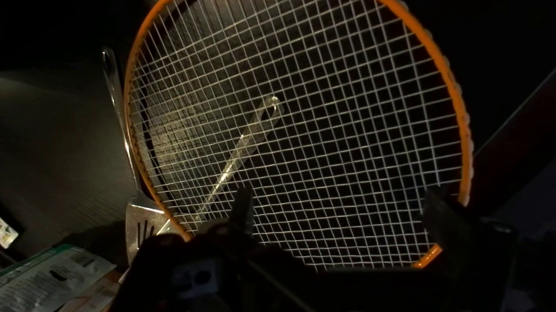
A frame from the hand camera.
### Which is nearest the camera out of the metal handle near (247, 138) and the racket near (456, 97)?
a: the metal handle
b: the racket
b

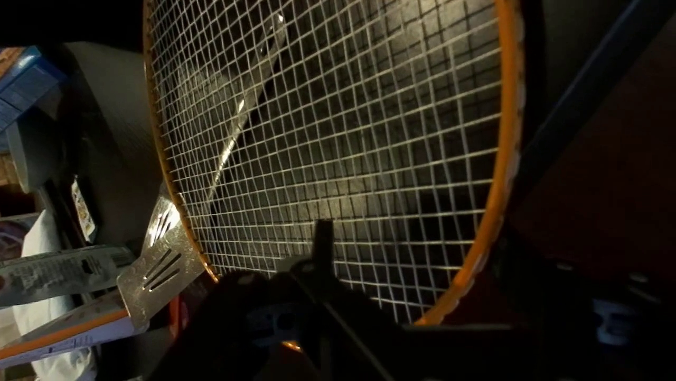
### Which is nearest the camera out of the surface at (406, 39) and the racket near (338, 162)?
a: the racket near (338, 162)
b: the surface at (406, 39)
b

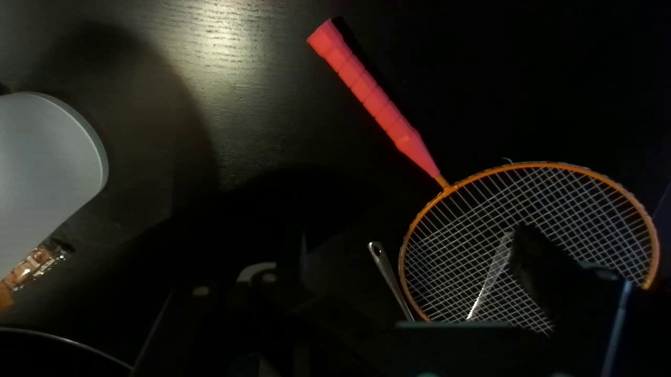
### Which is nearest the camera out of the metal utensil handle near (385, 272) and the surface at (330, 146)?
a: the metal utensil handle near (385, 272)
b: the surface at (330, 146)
b

